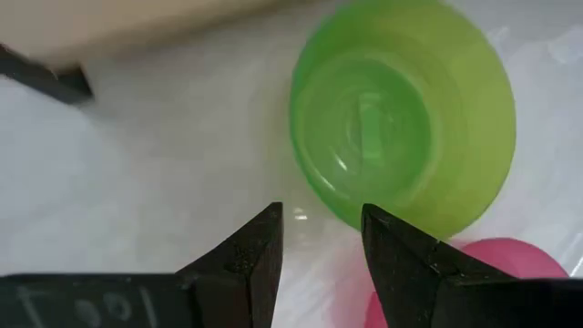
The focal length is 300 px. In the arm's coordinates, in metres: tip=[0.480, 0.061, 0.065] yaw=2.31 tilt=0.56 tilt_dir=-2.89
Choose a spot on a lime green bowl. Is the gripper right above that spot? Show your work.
Lime green bowl: at (402, 118)
Spot straight below the gripper: (280, 211)
Error right in the picture ~ 0.077 m
Error up in the picture ~ 0.058 m
Picture right, in the arm's axes = (cos(yaw), sin(yaw)) = (cos(2.31), sin(2.31)) = (-0.674, 0.739)
Picture up, in the arm's axes = (-sin(yaw), cos(yaw)) = (-0.739, -0.674)
Move = error right * picture right + error up * picture up = 0.077 * (-0.674, 0.739) + 0.058 * (-0.739, -0.674) = (-0.095, 0.018) m
New position = tip + move = (0.480, 0.061) + (-0.095, 0.018) = (0.385, 0.079) m
Length of the move = sqrt((-0.095)**2 + 0.018**2) = 0.097 m
Lined up (within 0.02 m)? 0.097 >= 0.02, so no
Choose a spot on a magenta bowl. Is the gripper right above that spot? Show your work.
Magenta bowl: at (517, 256)
Spot straight below the gripper: (280, 211)
Error right in the picture ~ 0.165 m
Error up in the picture ~ -0.033 m
Picture right, in the arm's axes = (cos(yaw), sin(yaw)) = (cos(2.31), sin(2.31)) = (-0.674, 0.739)
Picture up, in the arm's axes = (-sin(yaw), cos(yaw)) = (-0.739, -0.674)
Move = error right * picture right + error up * picture up = 0.165 * (-0.674, 0.739) + (-0.033) * (-0.739, -0.674) = (-0.087, 0.144) m
New position = tip + move = (0.480, 0.061) + (-0.087, 0.144) = (0.393, 0.205) m
Length of the move = sqrt((-0.087)**2 + 0.144**2) = 0.168 m
Lined up (within 0.02 m)? 0.168 >= 0.02, so no
